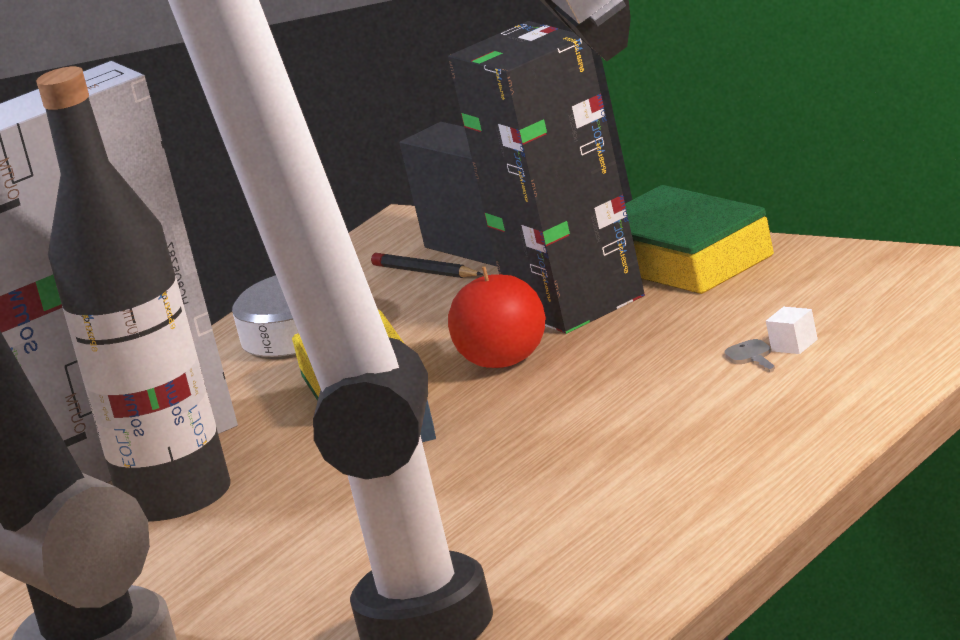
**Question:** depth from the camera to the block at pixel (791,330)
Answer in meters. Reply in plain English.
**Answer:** Estimated at 2.55 metres.

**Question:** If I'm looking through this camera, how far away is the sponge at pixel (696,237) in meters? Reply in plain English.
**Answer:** About 2.68 metres.

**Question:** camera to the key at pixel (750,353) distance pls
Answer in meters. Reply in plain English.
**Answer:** About 2.57 metres from the camera.

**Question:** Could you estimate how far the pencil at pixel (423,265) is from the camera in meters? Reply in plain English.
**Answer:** It's 2.83 metres away.

